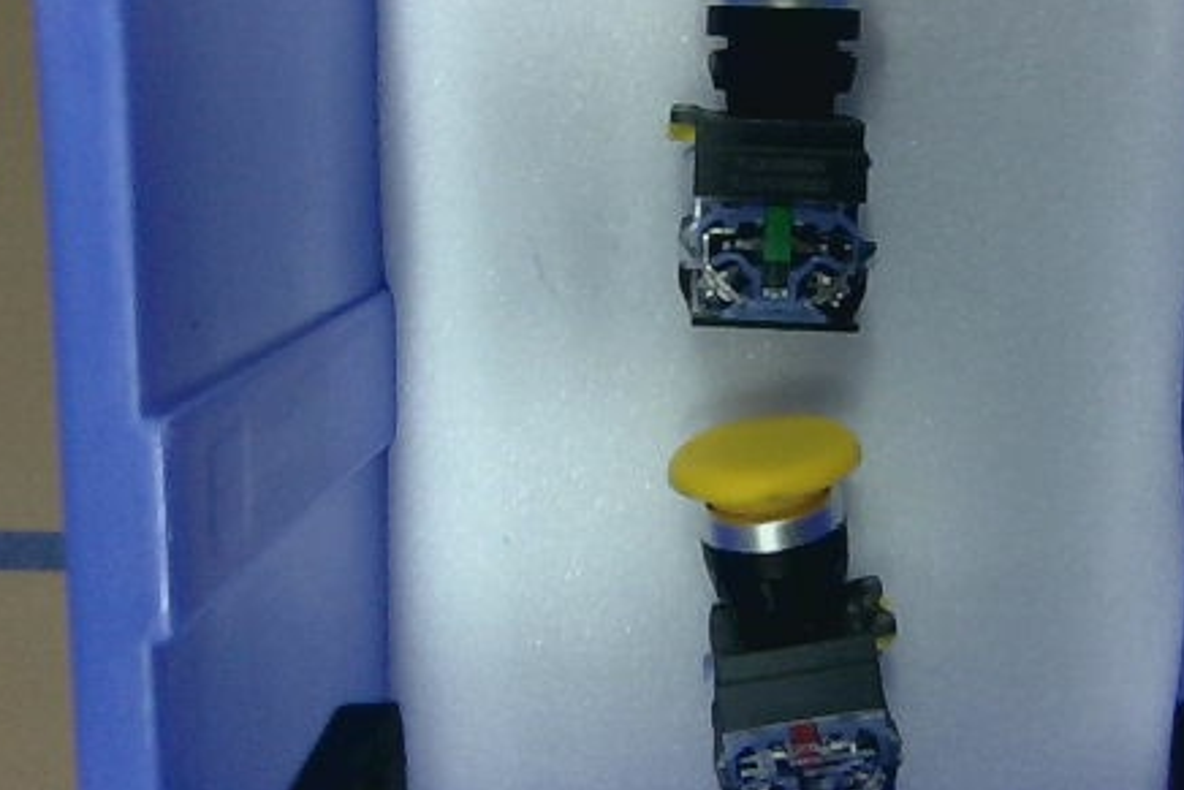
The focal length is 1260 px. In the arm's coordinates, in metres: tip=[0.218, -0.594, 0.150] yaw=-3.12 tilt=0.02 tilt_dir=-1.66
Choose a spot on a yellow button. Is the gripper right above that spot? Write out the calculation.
Yellow button: pixel (769, 468)
Spot straight below the gripper: (769, 535)
Error right in the picture ≈ 0.000 m
Error up in the picture ≈ 0.012 m
Picture right, in the arm's axes = (cos(yaw), sin(yaw)) = (cos(-3.12), sin(-3.12)) = (-1.000, -0.022)
Picture up, in the arm's axes = (-sin(yaw), cos(yaw)) = (0.022, -1.000)
Move = error right · picture right + error up · picture up = 0.000 · (-1.000, -0.022) + 0.012 · (0.022, -1.000) = (0.000, -0.012) m
New position = tip + move = (0.218, -0.594) + (0.000, -0.012) = (0.218, -0.606) m
Distance to move = √(0.000² + (-0.012)²) = 0.012 m
Lined up (within 0.02 m)? 0.012 < 0.02, so yes
